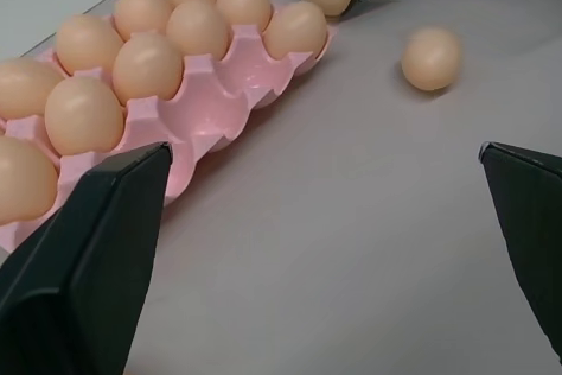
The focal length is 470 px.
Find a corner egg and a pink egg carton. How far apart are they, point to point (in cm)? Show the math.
Corner egg: pixel (10, 180), depth ≈ 21.3 cm
Pink egg carton: pixel (206, 115), depth ≈ 25.9 cm
Offset in the image plane ≈ 8.9 cm
Depth offset = 25.9 − 21.3 = 4.6 cm
Total distance = √(offset in the image plane² + depth offset²) = √(8.9² + 4.6²) = 10.0 cm
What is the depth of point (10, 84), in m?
0.251
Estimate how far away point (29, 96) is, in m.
0.254
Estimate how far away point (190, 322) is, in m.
0.202
